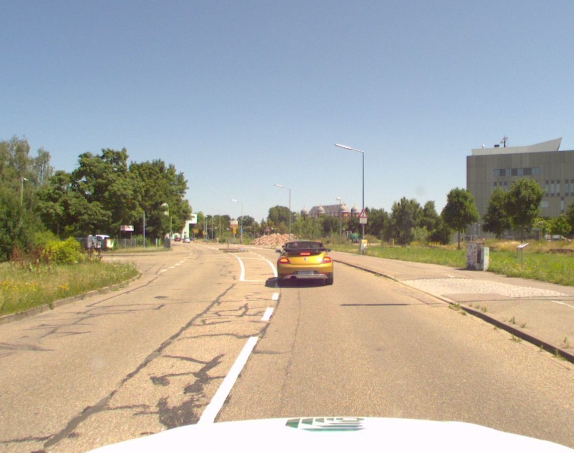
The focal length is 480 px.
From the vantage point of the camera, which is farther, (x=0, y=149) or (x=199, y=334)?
(x=0, y=149)

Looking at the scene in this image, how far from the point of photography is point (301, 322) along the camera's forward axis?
8.73 metres

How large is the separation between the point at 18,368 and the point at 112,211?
4048cm

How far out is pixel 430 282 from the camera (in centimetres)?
1528

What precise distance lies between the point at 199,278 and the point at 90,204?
1212 inches

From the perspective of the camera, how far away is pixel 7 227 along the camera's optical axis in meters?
24.9

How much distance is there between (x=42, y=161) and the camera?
82514 millimetres

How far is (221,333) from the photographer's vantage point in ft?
26.5

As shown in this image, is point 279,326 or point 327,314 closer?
point 279,326

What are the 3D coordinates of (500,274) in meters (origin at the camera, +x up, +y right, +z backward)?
(-1.70, 7.66, -16.76)

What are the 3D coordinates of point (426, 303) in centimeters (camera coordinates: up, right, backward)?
(-174, 320, -1074)

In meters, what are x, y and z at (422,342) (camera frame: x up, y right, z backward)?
(-1.66, 1.98, -6.89)

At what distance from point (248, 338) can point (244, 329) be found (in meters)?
0.68

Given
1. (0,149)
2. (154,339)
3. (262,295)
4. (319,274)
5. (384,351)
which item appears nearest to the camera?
(384,351)

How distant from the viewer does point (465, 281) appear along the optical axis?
15.3 metres

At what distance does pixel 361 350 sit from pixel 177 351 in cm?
256

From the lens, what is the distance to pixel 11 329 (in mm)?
9344

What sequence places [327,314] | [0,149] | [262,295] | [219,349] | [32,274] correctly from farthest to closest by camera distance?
[0,149], [32,274], [262,295], [327,314], [219,349]

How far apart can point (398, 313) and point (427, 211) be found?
226ft

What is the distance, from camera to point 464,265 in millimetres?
20808

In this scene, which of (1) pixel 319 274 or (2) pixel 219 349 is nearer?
(2) pixel 219 349

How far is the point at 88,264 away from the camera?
2525 centimetres

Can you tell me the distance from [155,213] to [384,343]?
1957 inches
